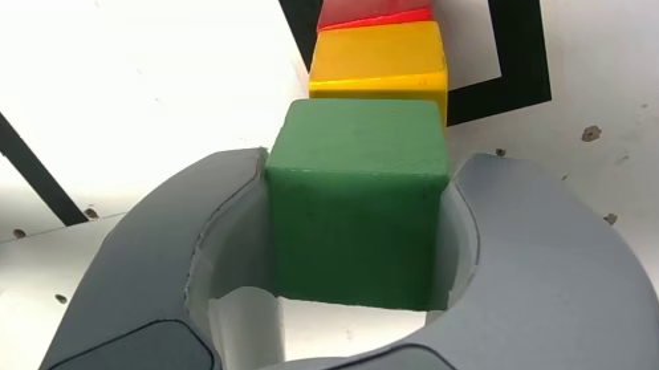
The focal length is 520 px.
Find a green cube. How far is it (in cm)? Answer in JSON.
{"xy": [358, 167], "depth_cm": 10.5}
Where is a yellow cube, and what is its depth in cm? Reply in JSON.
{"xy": [385, 61], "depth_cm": 15.7}
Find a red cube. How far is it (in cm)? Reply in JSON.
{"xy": [390, 1], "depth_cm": 18.6}
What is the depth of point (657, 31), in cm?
20.1
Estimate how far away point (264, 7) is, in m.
0.22
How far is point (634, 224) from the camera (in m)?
0.26
